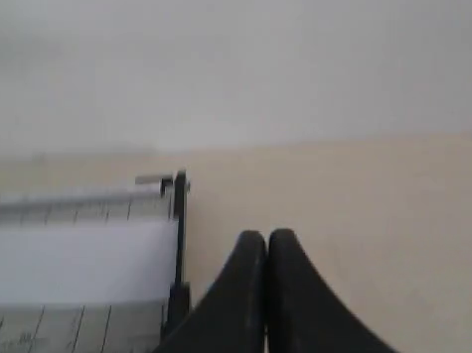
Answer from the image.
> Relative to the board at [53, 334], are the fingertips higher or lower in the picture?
higher
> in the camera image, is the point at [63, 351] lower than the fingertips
yes
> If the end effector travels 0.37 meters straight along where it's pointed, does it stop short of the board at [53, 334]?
no
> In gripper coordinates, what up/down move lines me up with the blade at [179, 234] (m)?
0.173 down
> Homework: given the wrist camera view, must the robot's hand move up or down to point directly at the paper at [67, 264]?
down
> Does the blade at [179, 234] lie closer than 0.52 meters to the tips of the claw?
yes
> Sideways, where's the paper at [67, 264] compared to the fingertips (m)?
0.170 to the left
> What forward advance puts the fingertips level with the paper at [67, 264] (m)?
0.258
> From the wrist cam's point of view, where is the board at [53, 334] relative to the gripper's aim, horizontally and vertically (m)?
0.152 to the left, then 0.188 down
